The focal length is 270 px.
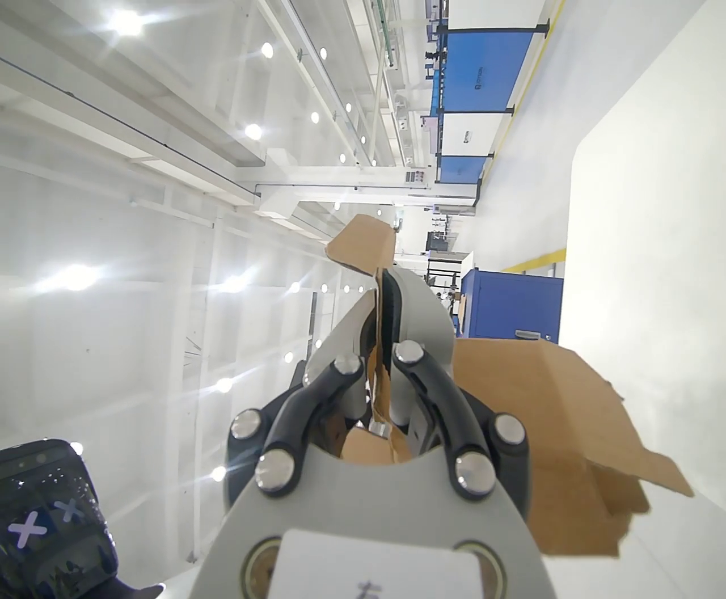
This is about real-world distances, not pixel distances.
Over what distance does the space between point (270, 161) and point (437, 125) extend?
297.0 centimetres

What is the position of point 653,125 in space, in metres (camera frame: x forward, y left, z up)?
(0.407, -0.451, 0.262)

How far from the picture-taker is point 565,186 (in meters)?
2.320

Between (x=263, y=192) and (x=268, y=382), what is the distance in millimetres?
3489

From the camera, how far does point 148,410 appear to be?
10.492 feet

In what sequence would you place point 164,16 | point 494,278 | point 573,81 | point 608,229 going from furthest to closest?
1. point 164,16
2. point 573,81
3. point 494,278
4. point 608,229

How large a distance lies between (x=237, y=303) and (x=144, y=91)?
307.2 cm

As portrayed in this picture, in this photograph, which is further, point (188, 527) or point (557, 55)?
point (188, 527)

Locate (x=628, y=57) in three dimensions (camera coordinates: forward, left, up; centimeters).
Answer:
(153.0, -157.8, 143.2)

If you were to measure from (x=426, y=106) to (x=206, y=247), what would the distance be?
5.523m

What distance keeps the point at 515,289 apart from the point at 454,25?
11.340ft

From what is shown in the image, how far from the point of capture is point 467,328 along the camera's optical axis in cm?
136.3

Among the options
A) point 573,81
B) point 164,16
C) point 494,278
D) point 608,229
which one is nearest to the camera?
point 608,229

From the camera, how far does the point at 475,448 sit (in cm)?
6.2

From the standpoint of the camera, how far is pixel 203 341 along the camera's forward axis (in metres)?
3.862

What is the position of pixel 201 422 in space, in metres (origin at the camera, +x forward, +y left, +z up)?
(3.751, 2.467, -1.948)

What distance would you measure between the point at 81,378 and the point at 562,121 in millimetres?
5481

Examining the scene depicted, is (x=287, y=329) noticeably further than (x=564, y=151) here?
Yes

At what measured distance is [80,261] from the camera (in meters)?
2.671

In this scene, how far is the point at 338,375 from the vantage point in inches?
3.23

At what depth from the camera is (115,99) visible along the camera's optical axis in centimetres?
285.8

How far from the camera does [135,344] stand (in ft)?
10.162

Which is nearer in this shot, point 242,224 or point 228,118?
point 228,118
